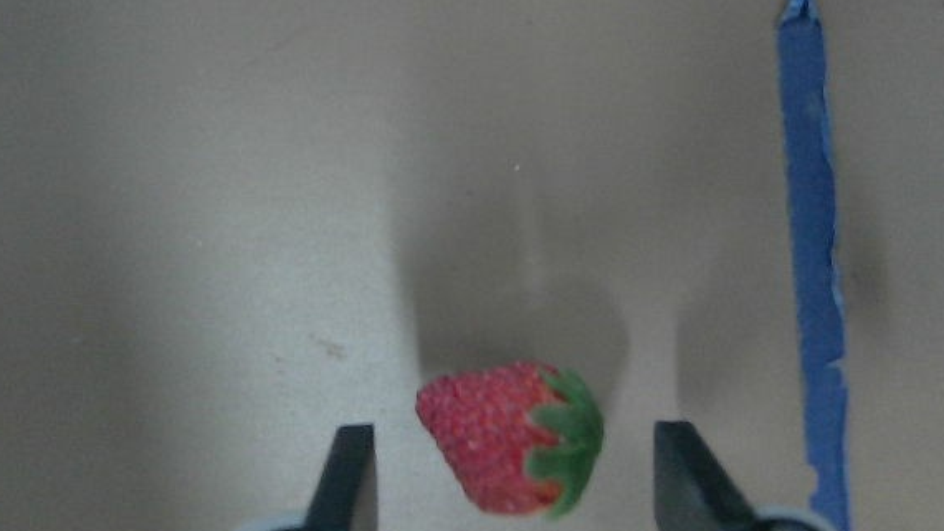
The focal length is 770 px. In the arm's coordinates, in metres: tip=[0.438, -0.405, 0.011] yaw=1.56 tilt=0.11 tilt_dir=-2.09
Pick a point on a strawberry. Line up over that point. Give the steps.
Strawberry: at (516, 429)
Where the gripper would land: (513, 464)
Offset right in the picture ≈ 0.001 m
Offset up in the picture ≈ 0.008 m
Picture right, in the arm's axes = (cos(yaw), sin(yaw)) = (cos(1.56), sin(1.56)) = (0.011, 1.000)
Picture up, in the arm's axes = (-sin(yaw), cos(yaw)) = (-1.000, 0.011)
Move = offset right · picture right + offset up · picture up = 0.001 · (0.011, 1.000) + 0.008 · (-1.000, 0.011) = (-0.008, 0.001) m
New position = tip + move = (0.438, -0.405) + (-0.008, 0.001) = (0.430, -0.404) m
Distance to move = √((-0.008)² + 0.001²) = 0.008 m
Lined up already (within 0.02 m)? 0.008 < 0.02, so yes
